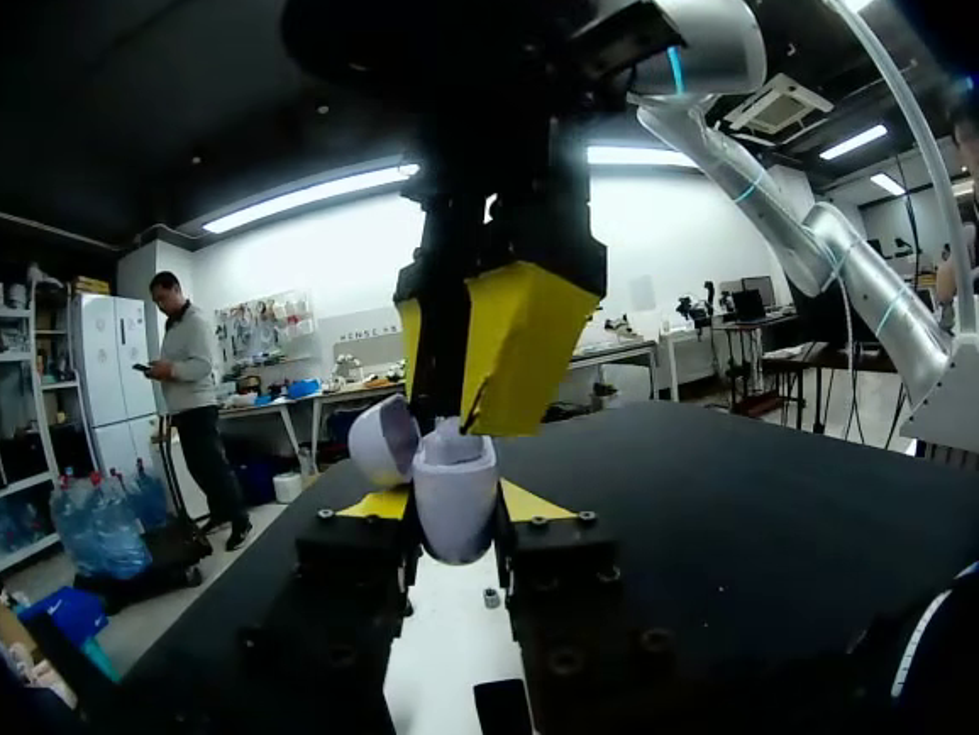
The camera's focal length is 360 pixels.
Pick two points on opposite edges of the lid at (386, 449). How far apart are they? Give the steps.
Actual size ≈ 2.3 cm
Edges: (369, 408), (402, 485)
Size in pixels = √((402 - 369)² + (485 - 408)²) = 84 px
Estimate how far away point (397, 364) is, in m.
3.047
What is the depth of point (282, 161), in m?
2.685
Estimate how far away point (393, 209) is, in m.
3.189
